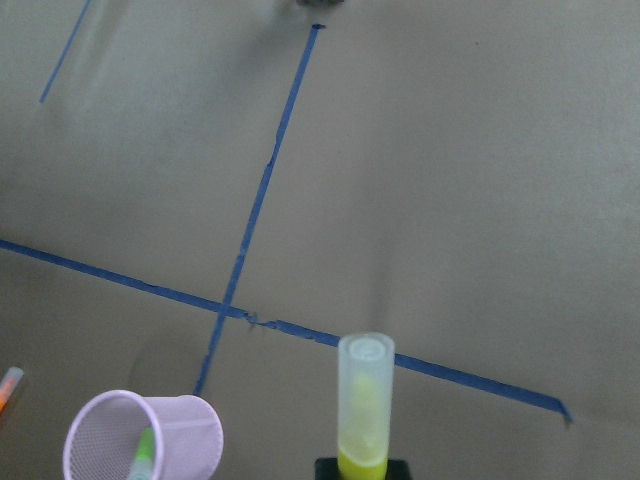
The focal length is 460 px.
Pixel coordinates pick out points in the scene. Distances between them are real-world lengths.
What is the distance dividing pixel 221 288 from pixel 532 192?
0.309m

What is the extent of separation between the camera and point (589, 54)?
0.426m

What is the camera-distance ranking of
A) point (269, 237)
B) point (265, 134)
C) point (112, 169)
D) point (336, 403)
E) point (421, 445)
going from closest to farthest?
1. point (421, 445)
2. point (336, 403)
3. point (269, 237)
4. point (265, 134)
5. point (112, 169)

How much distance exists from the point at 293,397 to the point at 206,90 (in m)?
0.375

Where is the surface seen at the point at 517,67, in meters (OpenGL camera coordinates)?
(0.189, 0.165, -0.445)

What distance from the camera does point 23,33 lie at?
73.1cm

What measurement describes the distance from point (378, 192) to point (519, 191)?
0.415 ft

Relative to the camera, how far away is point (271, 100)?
52.9 centimetres

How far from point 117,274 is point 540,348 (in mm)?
434

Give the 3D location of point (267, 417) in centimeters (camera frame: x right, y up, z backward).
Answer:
(-4.8, -16.1, -41.6)

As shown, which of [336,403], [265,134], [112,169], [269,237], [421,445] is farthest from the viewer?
[112,169]

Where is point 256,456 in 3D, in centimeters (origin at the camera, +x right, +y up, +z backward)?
(-5.7, -19.3, -40.9)

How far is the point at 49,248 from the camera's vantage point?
56.7 cm

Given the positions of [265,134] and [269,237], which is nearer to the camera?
[269,237]

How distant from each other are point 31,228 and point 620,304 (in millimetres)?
646

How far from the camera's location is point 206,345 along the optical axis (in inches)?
18.02

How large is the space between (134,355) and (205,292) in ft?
0.327

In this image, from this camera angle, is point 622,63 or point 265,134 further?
point 265,134

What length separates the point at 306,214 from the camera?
468mm

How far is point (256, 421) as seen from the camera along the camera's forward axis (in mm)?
418

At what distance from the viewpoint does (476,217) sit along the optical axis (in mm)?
413

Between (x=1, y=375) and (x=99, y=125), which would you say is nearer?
(x=1, y=375)

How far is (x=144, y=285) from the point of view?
505 mm
